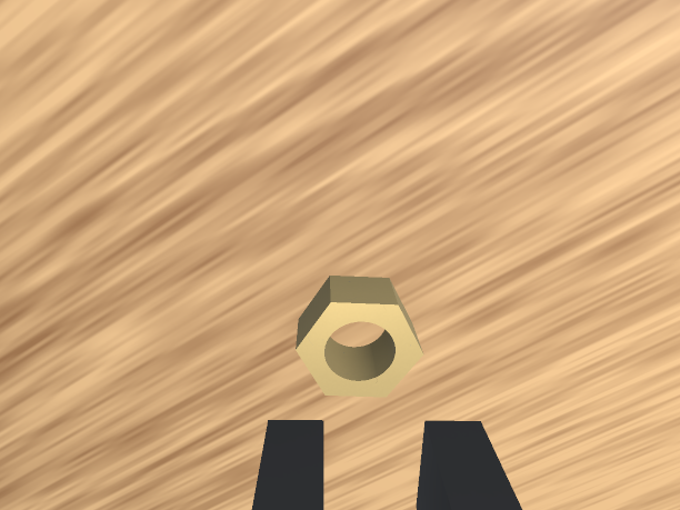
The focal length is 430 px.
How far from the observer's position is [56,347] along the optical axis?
139mm

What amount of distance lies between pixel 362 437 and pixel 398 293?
0.06 meters

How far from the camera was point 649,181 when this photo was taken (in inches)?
4.93

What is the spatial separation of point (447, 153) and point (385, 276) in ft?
0.13

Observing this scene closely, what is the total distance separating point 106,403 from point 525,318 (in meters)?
0.15

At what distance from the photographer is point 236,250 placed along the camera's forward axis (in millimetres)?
128

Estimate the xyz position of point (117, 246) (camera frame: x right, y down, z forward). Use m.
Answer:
(-0.066, -0.003, 0.126)

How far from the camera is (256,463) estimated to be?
0.16 meters

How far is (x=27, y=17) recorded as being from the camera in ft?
0.34

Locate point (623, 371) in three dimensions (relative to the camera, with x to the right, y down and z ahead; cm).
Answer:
(9.8, 4.0, 15.2)

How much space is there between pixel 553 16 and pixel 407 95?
39 millimetres

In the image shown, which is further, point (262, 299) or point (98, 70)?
point (262, 299)

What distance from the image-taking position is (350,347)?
143mm

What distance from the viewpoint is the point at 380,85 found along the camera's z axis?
0.367ft

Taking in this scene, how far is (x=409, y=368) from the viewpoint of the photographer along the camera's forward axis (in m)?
0.13
